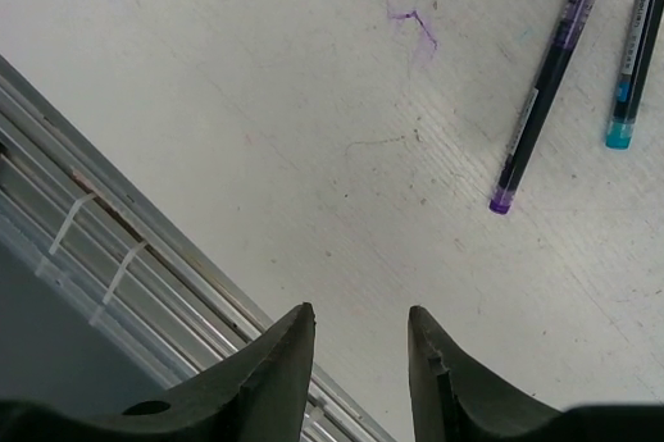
Aligning the TCP with the blue cap at (618, 139) requires a shift to the right.
The fingertips would come level with the blue cap at (618, 139) after a forward move of 89 mm.
